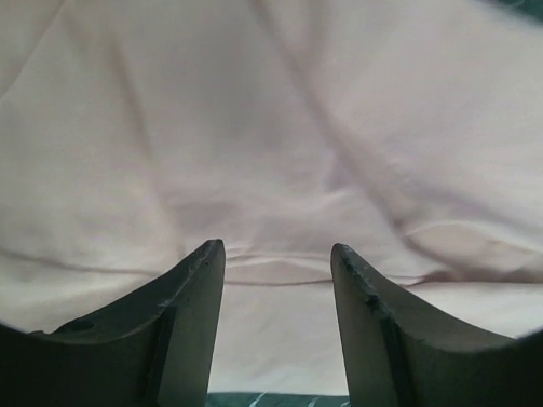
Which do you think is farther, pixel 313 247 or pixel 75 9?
pixel 313 247

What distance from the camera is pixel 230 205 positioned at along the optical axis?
0.613ft

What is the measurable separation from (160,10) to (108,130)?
0.053 metres

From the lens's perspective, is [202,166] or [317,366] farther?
[317,366]

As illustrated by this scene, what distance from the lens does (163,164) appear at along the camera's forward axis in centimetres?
18.6

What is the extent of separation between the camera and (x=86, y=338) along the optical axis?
2.57 inches

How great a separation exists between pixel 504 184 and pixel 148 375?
0.223 meters

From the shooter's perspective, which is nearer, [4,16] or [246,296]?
[4,16]

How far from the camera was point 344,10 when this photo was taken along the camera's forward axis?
183 millimetres

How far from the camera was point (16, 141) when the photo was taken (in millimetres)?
170

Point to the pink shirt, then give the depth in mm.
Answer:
(260, 121), 188 mm

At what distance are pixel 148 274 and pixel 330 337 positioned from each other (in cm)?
10.0

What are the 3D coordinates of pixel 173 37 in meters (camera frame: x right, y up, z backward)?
(-0.040, 0.067, -0.171)

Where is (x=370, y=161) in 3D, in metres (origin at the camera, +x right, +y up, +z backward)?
(0.048, 0.020, -0.202)

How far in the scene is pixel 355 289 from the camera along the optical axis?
0.110 m

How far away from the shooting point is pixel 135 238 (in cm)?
19.7

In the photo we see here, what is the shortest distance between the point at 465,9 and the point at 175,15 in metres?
0.136

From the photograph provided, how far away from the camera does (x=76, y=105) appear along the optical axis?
171 mm
